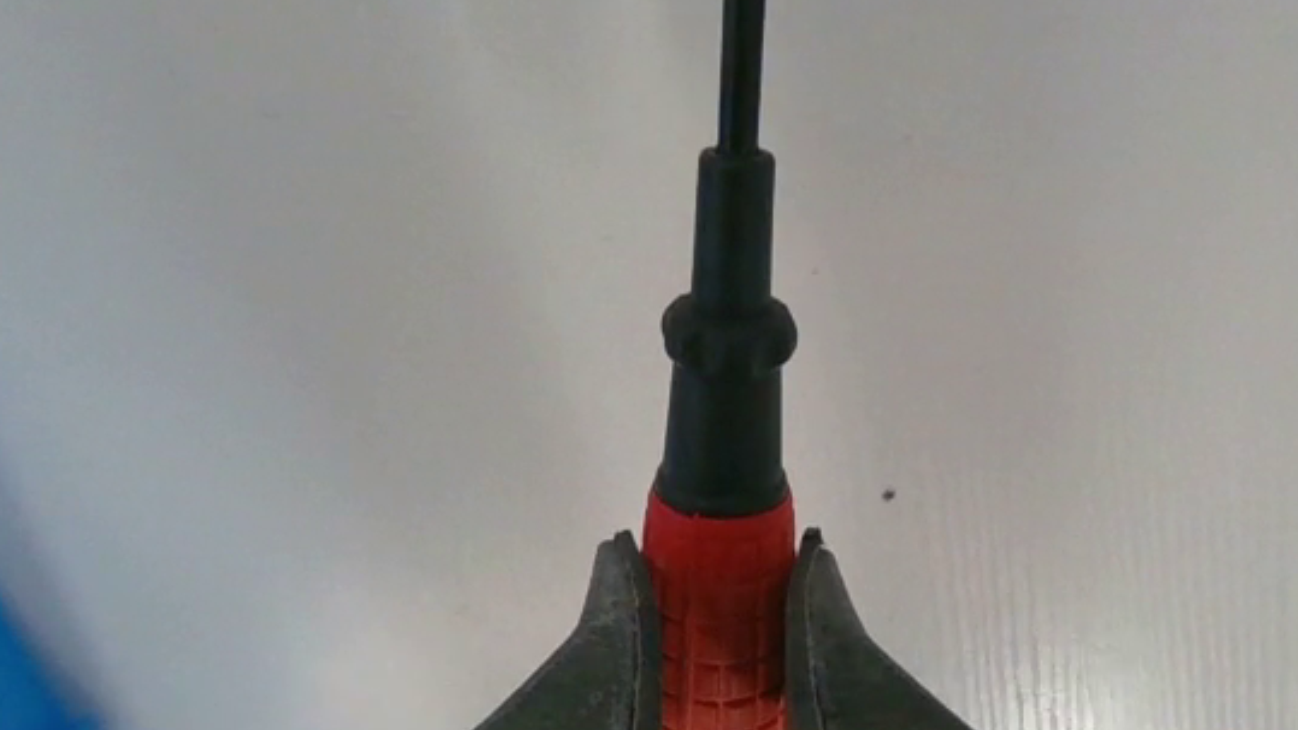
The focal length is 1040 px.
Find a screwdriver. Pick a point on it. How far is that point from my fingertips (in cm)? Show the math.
Where the fingertips would meet: pixel (732, 557), depth ≈ 14.9 cm
Screwdriver: pixel (716, 528), depth ≈ 11.9 cm
Ahead = object depth - fingertip depth = 11.9 - 14.9 = -3.0 cm
Right of the fingertips ≈ -0.1 cm
Down from the fingertips ≈ -0.7 cm
Total distance = √(ahead² + right² + down²) = √((-3.0)² + (-0.1)² + (-0.7)²) = 3.1 cm
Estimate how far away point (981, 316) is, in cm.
21.6
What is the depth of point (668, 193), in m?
0.207
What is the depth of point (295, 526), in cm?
24.4
